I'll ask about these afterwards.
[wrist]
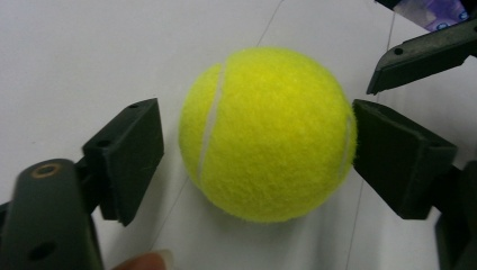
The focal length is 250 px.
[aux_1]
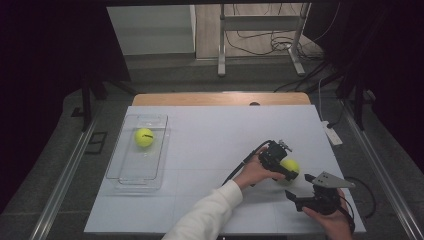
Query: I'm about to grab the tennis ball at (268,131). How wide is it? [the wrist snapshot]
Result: 56 mm
